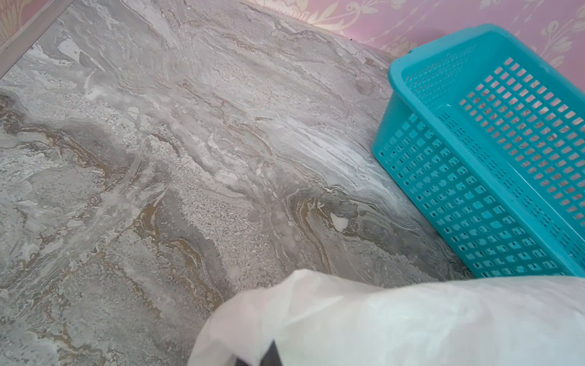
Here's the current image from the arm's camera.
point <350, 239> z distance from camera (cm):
31.4
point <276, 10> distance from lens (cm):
49.3
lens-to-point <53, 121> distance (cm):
26.2
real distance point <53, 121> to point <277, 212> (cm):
24.1
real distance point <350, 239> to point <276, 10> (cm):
38.7
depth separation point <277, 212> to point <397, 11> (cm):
18.8
